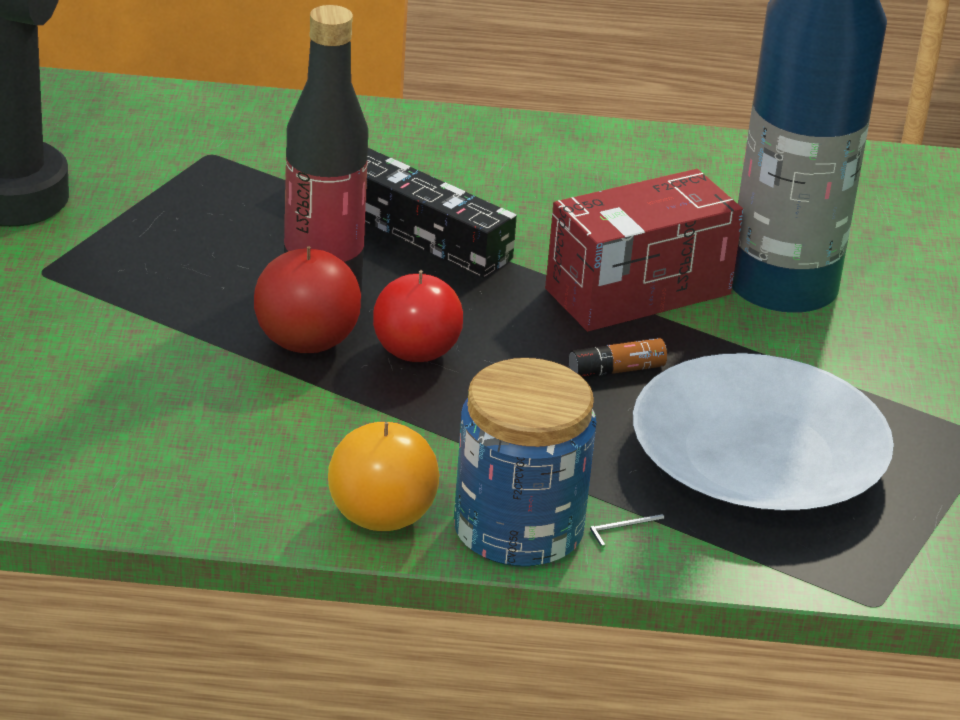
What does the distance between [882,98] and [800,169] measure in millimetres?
1964

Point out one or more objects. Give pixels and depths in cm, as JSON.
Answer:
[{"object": "box", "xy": [438, 216], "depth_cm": 185.4}, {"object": "plate", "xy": [763, 431], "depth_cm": 170.5}]

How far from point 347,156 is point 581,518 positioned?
1.117 feet

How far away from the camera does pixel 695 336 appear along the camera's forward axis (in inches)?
71.10

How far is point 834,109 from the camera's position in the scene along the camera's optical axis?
174.1cm

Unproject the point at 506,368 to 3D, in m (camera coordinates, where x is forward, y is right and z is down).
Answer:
(1.558, 0.017, 0.006)

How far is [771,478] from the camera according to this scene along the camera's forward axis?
5.447 feet

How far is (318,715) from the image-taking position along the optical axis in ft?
8.157

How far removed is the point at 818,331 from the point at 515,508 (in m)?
0.389

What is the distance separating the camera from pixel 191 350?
1.749 meters

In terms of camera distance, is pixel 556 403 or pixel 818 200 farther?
pixel 818 200

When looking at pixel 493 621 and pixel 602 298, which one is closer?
pixel 602 298

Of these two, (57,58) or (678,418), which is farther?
(57,58)

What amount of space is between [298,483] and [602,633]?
1.047 meters

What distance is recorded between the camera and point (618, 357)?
5.728ft

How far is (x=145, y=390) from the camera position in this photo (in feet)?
5.595

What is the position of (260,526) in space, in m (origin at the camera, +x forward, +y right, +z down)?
(1.589, -0.146, 0.111)

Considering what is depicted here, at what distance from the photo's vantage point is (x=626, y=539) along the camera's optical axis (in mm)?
1602
